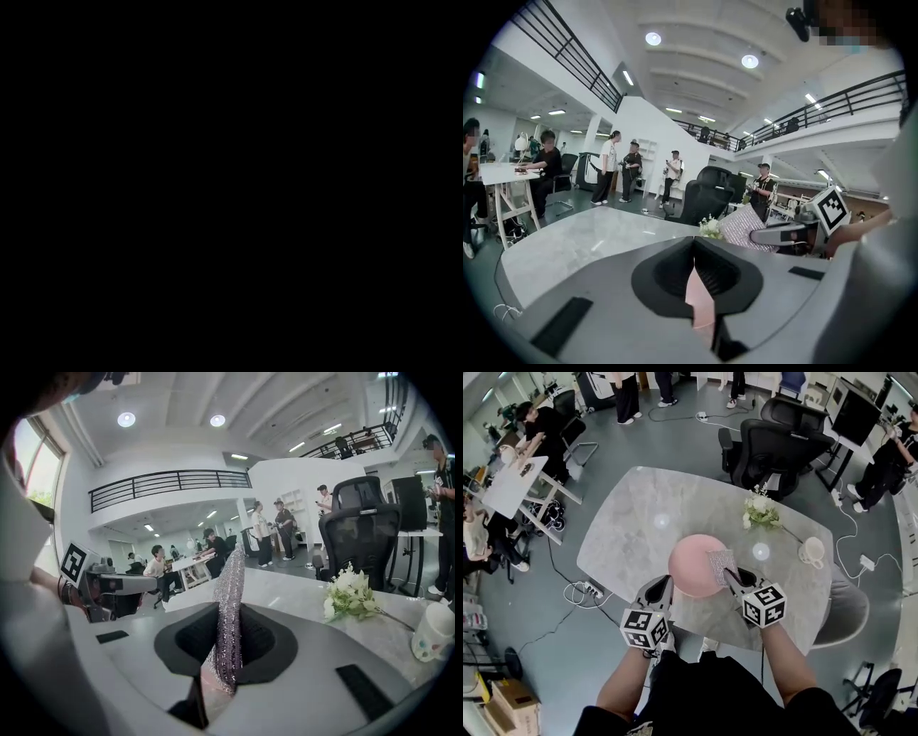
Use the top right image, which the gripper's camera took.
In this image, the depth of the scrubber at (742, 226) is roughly 0.20 meters.
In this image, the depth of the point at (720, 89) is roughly 4.04 meters.
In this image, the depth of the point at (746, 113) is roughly 4.54 meters.
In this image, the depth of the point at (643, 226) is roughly 0.53 meters.
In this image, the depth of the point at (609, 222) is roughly 0.46 meters.
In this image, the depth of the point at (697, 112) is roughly 5.23 meters.
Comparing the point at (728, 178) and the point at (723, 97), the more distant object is the point at (723, 97).
